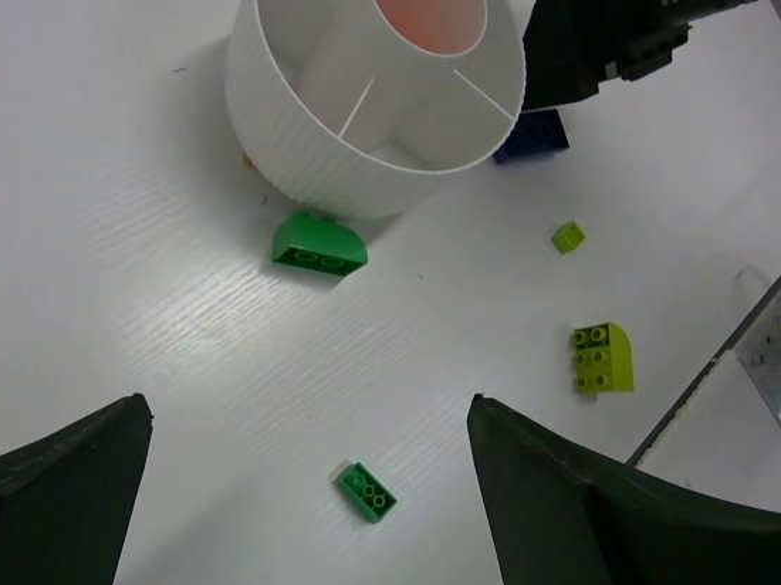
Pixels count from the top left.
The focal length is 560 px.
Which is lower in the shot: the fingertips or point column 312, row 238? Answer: the fingertips
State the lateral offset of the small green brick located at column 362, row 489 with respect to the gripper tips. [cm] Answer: right by 2.5
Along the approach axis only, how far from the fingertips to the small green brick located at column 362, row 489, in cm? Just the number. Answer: 5.7
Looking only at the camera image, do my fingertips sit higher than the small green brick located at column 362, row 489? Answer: yes
